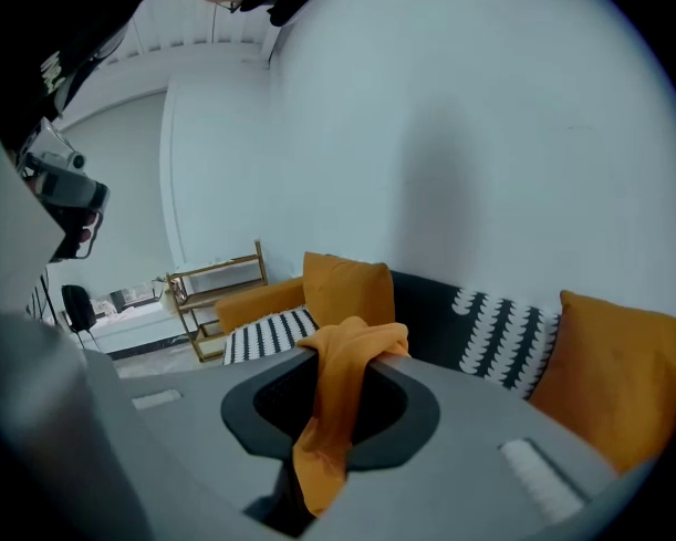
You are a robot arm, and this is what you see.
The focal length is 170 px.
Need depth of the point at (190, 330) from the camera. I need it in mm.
1102
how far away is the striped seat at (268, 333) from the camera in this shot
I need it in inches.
28.4
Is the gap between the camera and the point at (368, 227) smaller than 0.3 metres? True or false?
False
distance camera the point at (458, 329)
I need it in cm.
32.5
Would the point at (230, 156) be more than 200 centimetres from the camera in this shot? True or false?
False
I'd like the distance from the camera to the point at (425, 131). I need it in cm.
32.7
